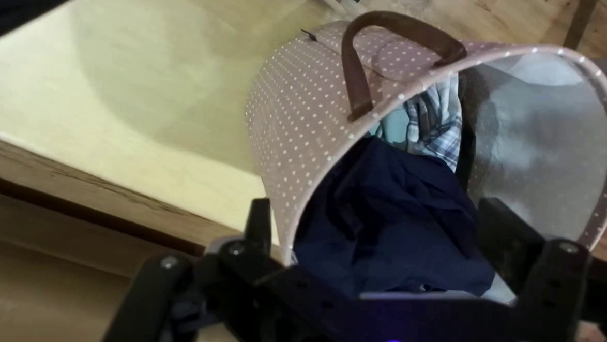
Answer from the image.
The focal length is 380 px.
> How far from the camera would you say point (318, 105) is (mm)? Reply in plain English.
Point (318, 105) has a depth from the camera of 425 millimeters.
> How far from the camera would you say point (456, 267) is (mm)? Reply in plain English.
Point (456, 267) has a depth from the camera of 462 millimeters.
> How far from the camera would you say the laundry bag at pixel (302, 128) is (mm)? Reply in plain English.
The laundry bag at pixel (302, 128) has a depth from the camera of 422 millimeters.
